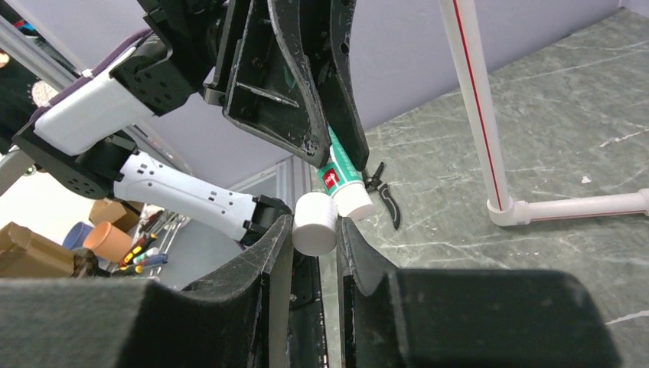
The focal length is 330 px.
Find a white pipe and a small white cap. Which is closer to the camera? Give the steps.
White pipe: pixel (481, 128), depth ≈ 34.3 cm
Small white cap: pixel (316, 214), depth ≈ 13.9 cm
Comparison: 13.9 < 34.3
Closer to the camera: small white cap
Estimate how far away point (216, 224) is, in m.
0.509
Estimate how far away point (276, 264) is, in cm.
10.0
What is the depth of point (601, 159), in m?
0.479
